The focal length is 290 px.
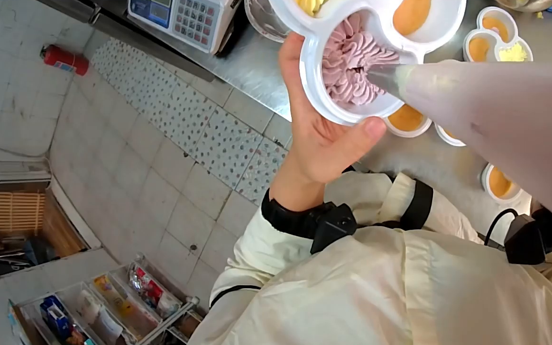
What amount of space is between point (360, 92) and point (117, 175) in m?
1.709

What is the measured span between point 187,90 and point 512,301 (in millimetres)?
1510

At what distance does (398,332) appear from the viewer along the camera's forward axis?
0.558ft

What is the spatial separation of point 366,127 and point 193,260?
1.486 meters

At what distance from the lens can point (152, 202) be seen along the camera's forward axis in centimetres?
151.2

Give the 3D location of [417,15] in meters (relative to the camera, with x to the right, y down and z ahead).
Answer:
(0.103, -0.119, 0.178)

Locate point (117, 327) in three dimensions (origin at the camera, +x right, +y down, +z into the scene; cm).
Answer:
(-68.8, 63.3, 93.4)

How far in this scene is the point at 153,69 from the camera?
1491mm

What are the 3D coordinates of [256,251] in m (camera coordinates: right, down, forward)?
(-0.025, 0.088, 0.319)

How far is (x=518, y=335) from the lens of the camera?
0.426ft

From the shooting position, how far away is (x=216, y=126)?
1395 mm

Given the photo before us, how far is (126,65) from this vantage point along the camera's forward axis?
5.032 ft

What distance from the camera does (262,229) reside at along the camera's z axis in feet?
1.005

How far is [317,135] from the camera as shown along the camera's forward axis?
8.02 inches

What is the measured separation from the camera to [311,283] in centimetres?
20.8
